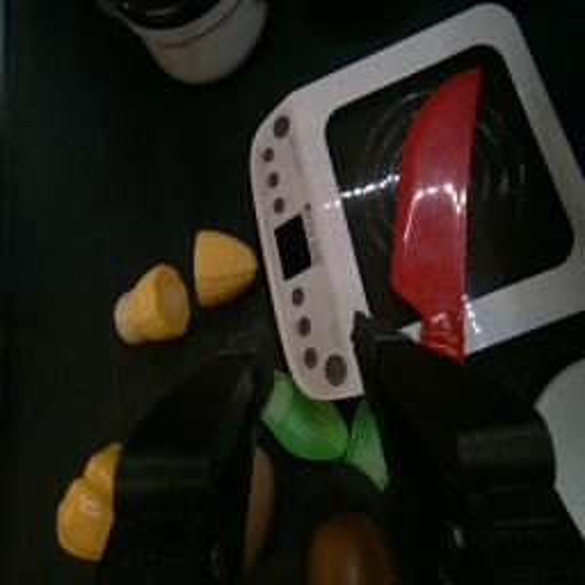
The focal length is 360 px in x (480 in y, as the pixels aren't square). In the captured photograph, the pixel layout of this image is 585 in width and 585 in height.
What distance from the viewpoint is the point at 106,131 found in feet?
1.03

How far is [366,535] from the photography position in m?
0.18

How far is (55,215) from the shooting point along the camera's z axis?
0.30 m

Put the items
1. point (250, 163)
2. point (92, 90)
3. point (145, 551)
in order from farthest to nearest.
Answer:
point (92, 90)
point (250, 163)
point (145, 551)

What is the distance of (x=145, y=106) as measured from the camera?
0.31m

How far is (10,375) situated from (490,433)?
0.34 m

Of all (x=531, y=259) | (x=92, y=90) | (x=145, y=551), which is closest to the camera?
(x=145, y=551)

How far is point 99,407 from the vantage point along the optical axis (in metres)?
0.26

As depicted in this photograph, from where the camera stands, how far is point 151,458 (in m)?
0.07

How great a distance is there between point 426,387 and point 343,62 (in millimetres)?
252

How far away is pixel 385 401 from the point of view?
11.9 cm

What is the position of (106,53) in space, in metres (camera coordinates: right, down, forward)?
(-0.177, -0.167, 0.335)

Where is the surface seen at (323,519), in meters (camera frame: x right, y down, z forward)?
(0.018, 0.106, 0.220)

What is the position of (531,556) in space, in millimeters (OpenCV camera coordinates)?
(42, 36, 64)

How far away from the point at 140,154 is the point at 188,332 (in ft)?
0.42

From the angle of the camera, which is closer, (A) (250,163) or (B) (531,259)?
(B) (531,259)

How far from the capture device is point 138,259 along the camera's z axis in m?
0.28

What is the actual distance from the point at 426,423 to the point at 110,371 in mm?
248

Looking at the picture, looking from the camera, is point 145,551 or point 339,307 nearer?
point 145,551

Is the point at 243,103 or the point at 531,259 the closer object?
the point at 531,259

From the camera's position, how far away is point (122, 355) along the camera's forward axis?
26.7 cm

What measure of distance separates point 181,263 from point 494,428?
9.47 inches

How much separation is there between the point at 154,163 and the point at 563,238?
29.2 cm
